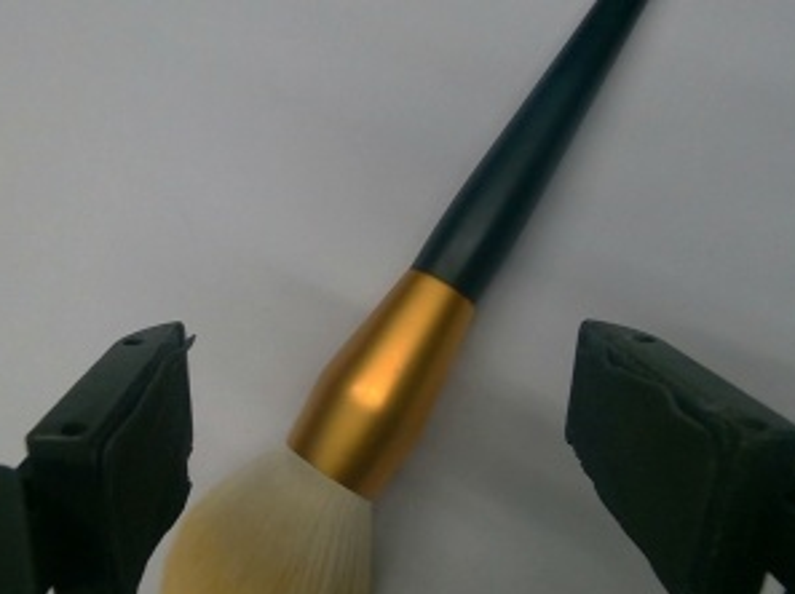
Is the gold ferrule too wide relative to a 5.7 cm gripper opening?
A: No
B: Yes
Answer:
A: No
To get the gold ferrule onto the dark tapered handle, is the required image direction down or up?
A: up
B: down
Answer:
A: up
